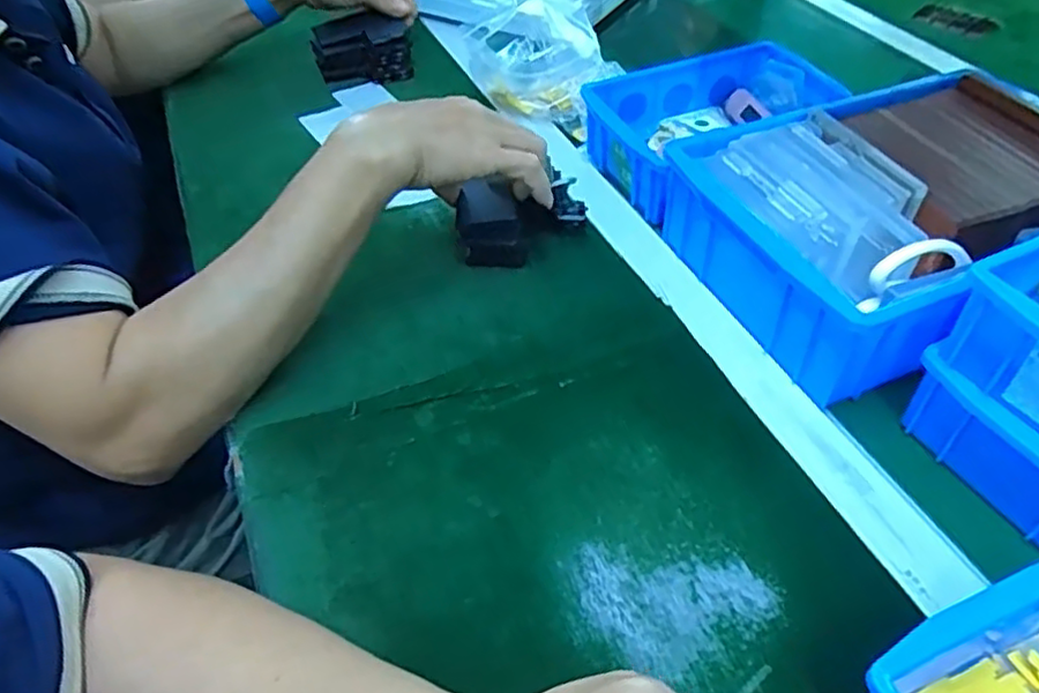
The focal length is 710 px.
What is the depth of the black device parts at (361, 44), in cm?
73.6
